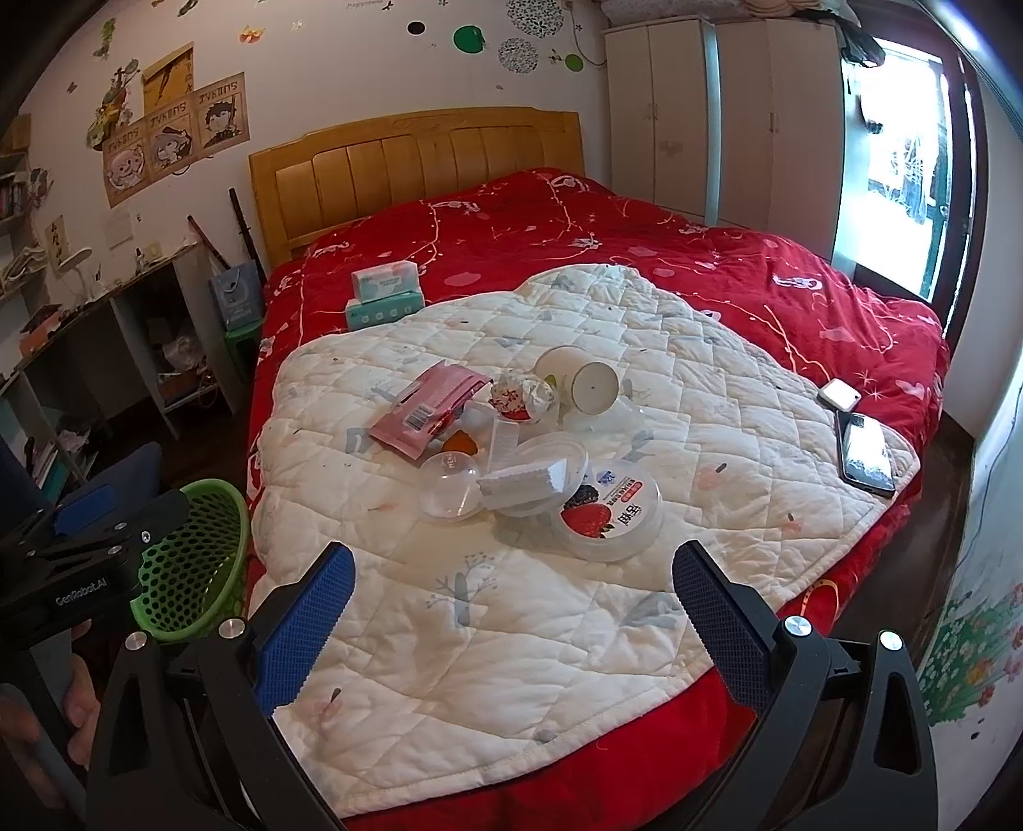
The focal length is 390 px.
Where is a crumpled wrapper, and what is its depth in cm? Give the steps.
Location: (522, 397)
Opposite edges: (490, 391), (555, 404)
Size in pixels = √((555 - 490)² + (404 - 391)²) = 66 px
Actual size ≈ 6.3 cm
Depth = focal length · actual size / size in pixels = 390 · 6.3 / 66 = 37.2 cm
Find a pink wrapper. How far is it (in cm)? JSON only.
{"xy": [429, 406], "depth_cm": 39.6}
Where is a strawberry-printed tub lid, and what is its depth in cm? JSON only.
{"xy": [608, 518], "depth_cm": 29.0}
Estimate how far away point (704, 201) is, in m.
1.634
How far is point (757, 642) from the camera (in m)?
0.061
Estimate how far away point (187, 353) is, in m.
1.256
